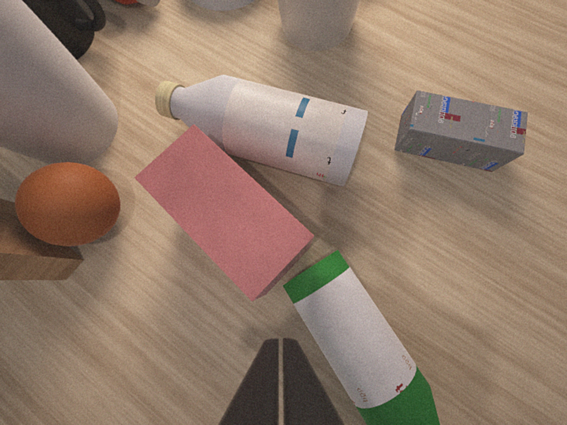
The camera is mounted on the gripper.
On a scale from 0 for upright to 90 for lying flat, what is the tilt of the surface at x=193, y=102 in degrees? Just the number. 56
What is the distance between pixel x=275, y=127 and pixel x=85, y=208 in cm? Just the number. 15.0
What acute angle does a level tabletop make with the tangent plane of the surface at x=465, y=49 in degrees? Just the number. 0
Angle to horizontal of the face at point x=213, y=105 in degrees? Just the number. 20
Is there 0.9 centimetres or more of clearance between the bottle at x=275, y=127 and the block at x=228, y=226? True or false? False
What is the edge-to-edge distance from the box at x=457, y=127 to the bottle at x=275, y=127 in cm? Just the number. 3.6
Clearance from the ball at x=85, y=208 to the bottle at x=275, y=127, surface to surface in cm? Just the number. 6.9
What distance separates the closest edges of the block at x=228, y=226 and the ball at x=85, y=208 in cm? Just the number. 4.1
